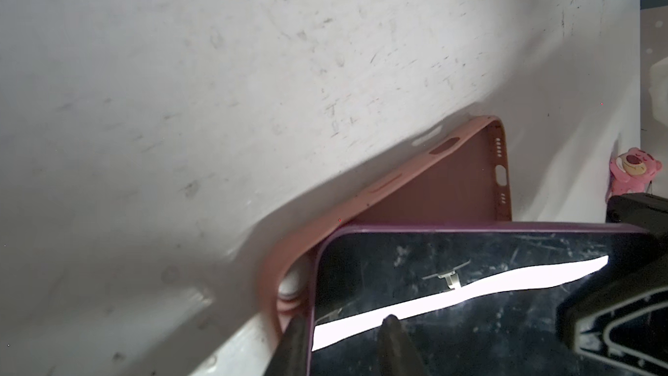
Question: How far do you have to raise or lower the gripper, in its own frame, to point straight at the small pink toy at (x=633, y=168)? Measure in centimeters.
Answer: The gripper should go 9.5 cm down.

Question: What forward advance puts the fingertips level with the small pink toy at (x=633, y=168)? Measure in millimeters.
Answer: About 239 mm.

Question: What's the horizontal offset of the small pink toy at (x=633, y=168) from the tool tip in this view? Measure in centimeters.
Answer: Looks like 31.6 cm to the right.

